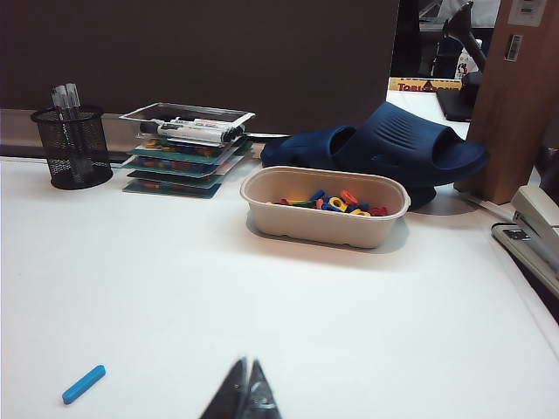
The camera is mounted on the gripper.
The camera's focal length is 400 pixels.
What distance separates the light blue bar @ (84, 383) from the camera in m?
=> The light blue bar @ (84, 383) appears at a camera distance of 0.277 m.
how far is pixel (335, 94) from the light blue bar @ (84, 383) in real life
Measure in m.
=> The real-world distance between the light blue bar @ (84, 383) and pixel (335, 94) is approximately 0.572 m.
I wonder if pixel (444, 277) is further away from the camera than pixel (222, 357). Return a boolean.
=> True
Give me the depth of pixel (364, 323). Measure in m.
=> The camera's distance to pixel (364, 323) comes out to 0.340 m.
Between pixel (357, 175) and pixel (335, 94), which is further from where the shot was taken?
=> Comparing how far pixel (335, 94) and pixel (357, 175) are from the camera, the farther is pixel (335, 94).
What distance separates pixel (507, 253) from the camera in m?
=> The camera's distance to pixel (507, 253) comes out to 0.438 m.
What's the camera's distance to pixel (181, 372) in m?
=> The estimated depth of pixel (181, 372) from the camera is 0.293 m.
I'd like to know the distance between pixel (444, 277) and pixel (181, 372). Measure in m.
=> Measured in 3D, the distance from pixel (444, 277) to pixel (181, 372) is 0.263 m.
